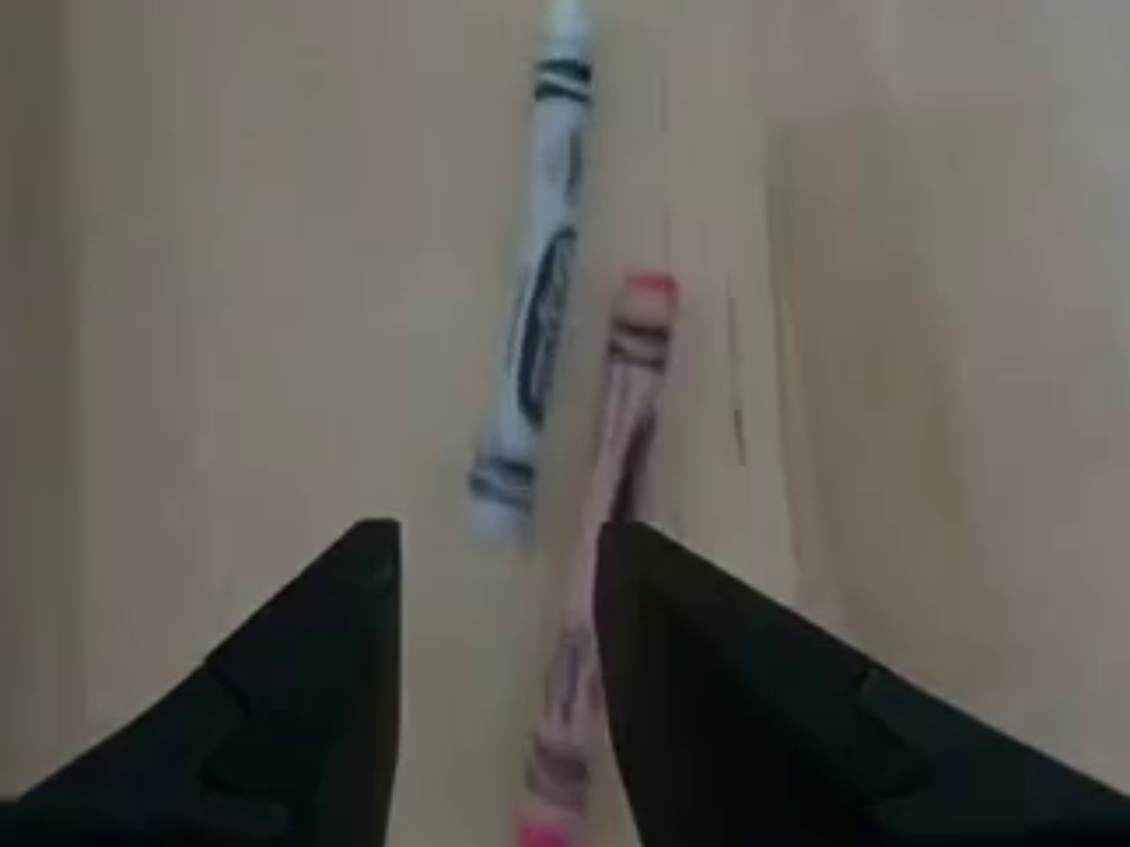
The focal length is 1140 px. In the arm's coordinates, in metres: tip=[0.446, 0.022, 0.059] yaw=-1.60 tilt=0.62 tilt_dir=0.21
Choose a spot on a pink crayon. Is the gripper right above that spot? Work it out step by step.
Pink crayon: at (568, 733)
Going straight down, the gripper lands at: (555, 604)
Offset right in the picture ≈ 0.002 m
Offset up in the picture ≈ -0.018 m
Picture right, in the arm's axes = (cos(yaw), sin(yaw)) = (cos(-1.60), sin(-1.60)) = (-0.029, -1.000)
Picture up, in the arm's axes = (-sin(yaw), cos(yaw)) = (1.000, -0.029)
Move = offset right × picture right + offset up × picture up = 0.002 × (-0.029, -1.000) + (-0.018) × (1.000, -0.029) = (-0.018, -0.001) m
New position = tip + move = (0.446, 0.022) + (-0.018, -0.001) = (0.428, 0.021) m
Distance to move = √((-0.018)² + (-0.001)²) = 0.018 m
Lined up (within 0.02 m)? 0.018 < 0.02, so yes
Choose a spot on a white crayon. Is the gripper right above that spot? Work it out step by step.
White crayon: at (561, 71)
Going straight down, the gripper lands at: (555, 604)
Offset right in the picture ≈ 0.005 m
Offset up in the picture ≈ 0.080 m
Picture right, in the arm's axes = (cos(yaw), sin(yaw)) = (cos(-1.60), sin(-1.60)) = (-0.029, -1.000)
Picture up, in the arm's axes = (-sin(yaw), cos(yaw)) = (1.000, -0.029)
Move = offset right × picture right + offset up × picture up = 0.005 × (-0.029, -1.000) + 0.080 × (1.000, -0.029) = (0.080, -0.007) m
New position = tip + move = (0.446, 0.022) + (0.080, -0.007) = (0.526, 0.015) m
Distance to move = √(0.080² + (-0.007)²) = 0.080 m
Lined up (within 0.02 m)? 0.080 ≥ 0.02, so no
